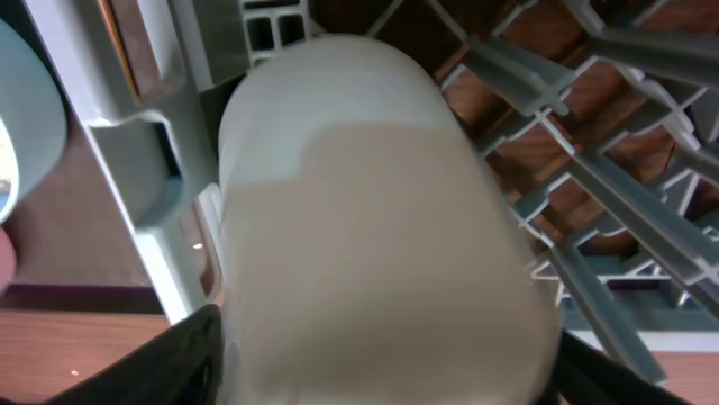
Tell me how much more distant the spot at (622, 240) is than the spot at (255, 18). 5.2 centimeters
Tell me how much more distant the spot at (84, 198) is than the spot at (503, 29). 6.1 centimeters
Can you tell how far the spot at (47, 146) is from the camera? 17.8 centimeters
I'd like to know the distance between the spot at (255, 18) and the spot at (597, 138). 16.8 centimeters
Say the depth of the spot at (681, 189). 17.4 centimeters
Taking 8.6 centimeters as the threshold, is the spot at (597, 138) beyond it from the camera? yes
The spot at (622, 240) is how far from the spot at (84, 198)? 31.4 centimeters
